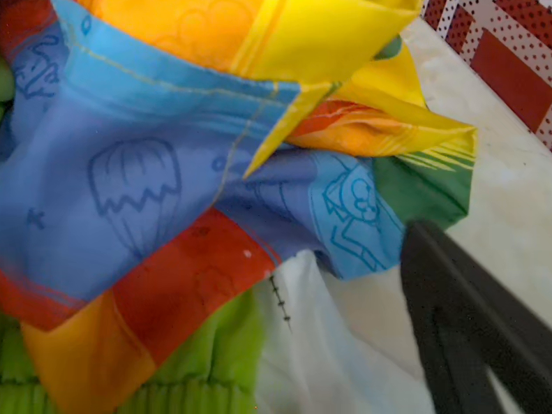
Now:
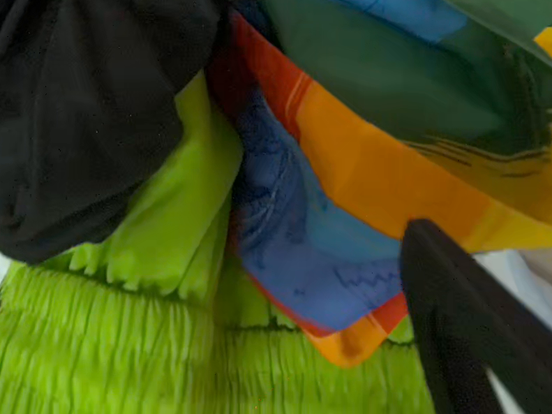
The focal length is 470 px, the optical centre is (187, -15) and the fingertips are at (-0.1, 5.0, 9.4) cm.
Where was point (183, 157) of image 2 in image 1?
out of view
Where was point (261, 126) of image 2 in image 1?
[43, 62]
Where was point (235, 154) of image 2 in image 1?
out of view
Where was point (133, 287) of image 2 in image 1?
out of view
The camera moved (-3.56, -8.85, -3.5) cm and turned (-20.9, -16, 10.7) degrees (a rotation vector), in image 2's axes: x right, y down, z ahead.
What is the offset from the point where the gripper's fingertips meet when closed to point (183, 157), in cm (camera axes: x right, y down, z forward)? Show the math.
Same point in image 1: out of view, so can't triangulate
Estimated depth ≈ 17.1 cm
Right of the camera ≈ -0.1 cm
Down from the camera ≈ 5.8 cm
From the fingertips = (right, down, depth) - fingertips = (-0.1, 5.8, 17.1) - (-0.1, 5.0, 9.4) = (0.0, 0.8, 7.7) cm
Between the fingers? no
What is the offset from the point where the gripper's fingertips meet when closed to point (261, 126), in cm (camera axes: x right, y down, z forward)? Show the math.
Same point in image 1: (43, 62)
Lens distortion: small
Corrected for the turn = (43, 62) rotated by (20.9, 16, -10.7) degrees = (179, -99)
Parallax in y = -99 - 126 = -225 px
Pixels from centre = -99 - (-15) = -84 px
Depth = (focal length × move down - pixels from centre × move ahead) / parallax = (470 × (-8.85) - (-84) × (-3.5)) / (-225) = (-4159.5 - 294) / (-225) = -4453.5 / (-225) = 19.8 cm
Right of the camera ≈ 3.1 cm
Down from the camera ≈ 5.6 cm
From the fingertips = (right, down, depth) - fingertips = (3.1, 5.6, 19.8) - (-0.1, 5.0, 9.4) = (3.2, 0.6, 10.4) cm
Between the fingers? no
